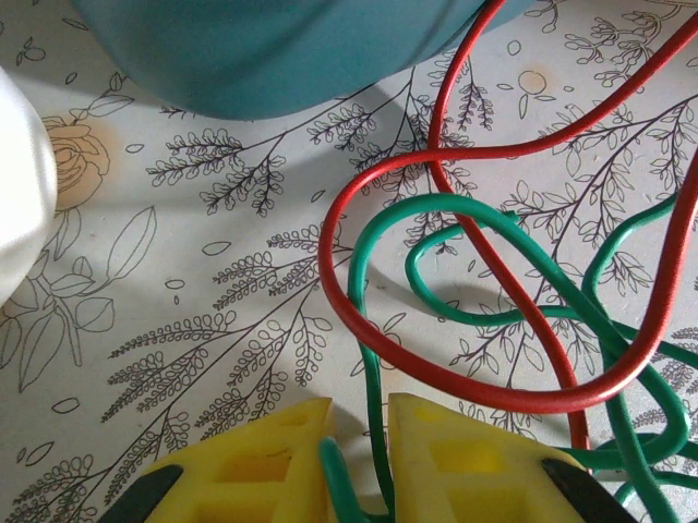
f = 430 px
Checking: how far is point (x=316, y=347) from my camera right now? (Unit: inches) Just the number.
4.0
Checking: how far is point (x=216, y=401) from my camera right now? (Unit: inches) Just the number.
3.8
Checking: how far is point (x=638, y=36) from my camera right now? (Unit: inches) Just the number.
5.5
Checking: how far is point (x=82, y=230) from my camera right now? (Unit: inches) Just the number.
4.1
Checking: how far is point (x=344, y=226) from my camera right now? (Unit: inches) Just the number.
4.4
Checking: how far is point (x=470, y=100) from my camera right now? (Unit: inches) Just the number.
5.0
